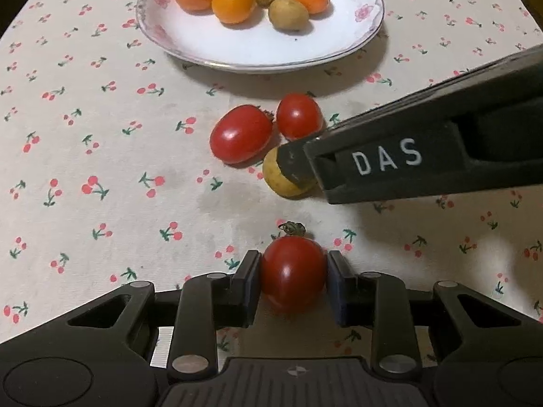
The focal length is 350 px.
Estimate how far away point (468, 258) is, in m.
0.189
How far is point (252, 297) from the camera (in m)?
0.117
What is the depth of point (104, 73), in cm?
22.5
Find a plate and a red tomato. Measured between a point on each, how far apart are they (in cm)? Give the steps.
Plate: pixel (203, 46), depth ≈ 23.4 cm
Red tomato: pixel (293, 278), depth ≈ 13.8 cm
Gap across the image ≈ 15.1 cm
Depth gap = 23.4 - 13.8 = 9.6 cm
Straight-line distance = √(gap across the image² + depth gap²) = √(15.1² + 9.6²) = 17.9 cm
